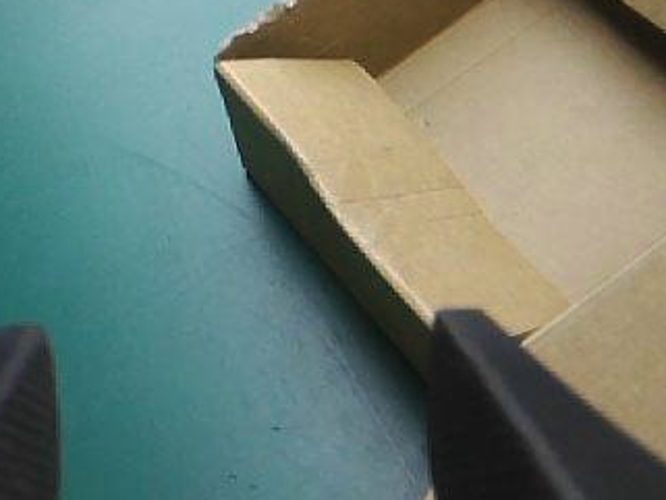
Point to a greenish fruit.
Not found

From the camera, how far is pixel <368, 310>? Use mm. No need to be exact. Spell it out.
Five hundred twenty-two millimetres

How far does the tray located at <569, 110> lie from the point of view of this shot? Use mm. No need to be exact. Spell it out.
Five hundred sixty-five millimetres

